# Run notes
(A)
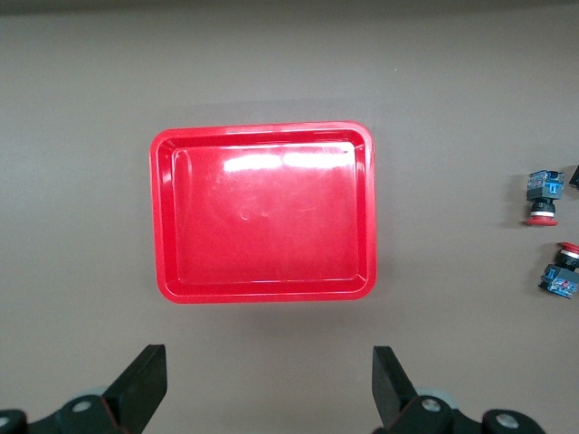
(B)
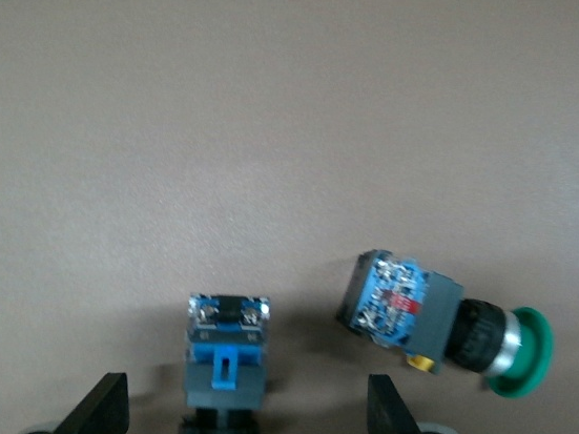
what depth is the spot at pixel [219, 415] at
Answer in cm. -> 14.6 centimeters
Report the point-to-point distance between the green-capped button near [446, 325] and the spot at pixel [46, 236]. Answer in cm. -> 17.7 centimeters
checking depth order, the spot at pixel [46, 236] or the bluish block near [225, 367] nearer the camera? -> The bluish block near [225, 367]
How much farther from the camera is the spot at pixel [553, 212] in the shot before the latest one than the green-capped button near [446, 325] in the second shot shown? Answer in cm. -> 34.1 centimeters
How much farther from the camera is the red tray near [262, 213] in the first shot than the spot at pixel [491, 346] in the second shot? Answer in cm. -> 37.9 centimeters
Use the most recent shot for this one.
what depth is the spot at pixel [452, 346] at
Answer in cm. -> 17.1 centimeters
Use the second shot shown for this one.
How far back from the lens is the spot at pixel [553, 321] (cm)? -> 19.9 centimeters
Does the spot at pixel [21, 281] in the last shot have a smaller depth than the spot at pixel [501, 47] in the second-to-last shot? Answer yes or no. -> Yes
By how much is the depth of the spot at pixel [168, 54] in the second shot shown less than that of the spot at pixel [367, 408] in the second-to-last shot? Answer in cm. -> 36.3 centimeters
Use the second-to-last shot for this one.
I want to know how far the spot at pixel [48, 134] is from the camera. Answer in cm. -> 55.4 centimeters
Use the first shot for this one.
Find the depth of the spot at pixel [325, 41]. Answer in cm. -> 53.0 centimeters
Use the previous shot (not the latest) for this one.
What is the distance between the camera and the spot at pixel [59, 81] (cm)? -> 54.9 centimeters
